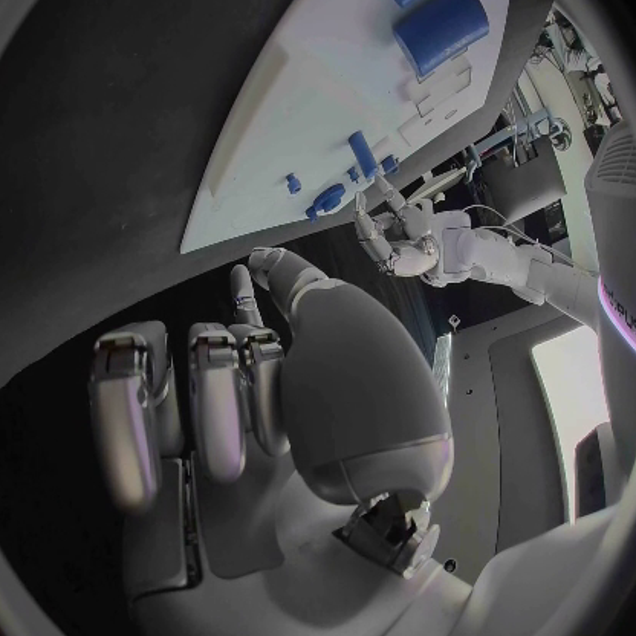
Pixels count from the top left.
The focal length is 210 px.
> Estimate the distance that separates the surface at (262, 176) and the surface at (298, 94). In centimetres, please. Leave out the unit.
6.8
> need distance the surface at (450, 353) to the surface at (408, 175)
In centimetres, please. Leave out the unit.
317.6
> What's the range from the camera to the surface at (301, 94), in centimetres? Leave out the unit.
8.9
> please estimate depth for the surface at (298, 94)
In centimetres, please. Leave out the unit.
8.8
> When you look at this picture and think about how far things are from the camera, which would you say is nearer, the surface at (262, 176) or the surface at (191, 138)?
surface at (191, 138)
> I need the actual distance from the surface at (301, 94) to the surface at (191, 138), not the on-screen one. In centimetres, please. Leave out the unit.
7.0
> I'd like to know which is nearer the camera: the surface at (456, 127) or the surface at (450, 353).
surface at (456, 127)
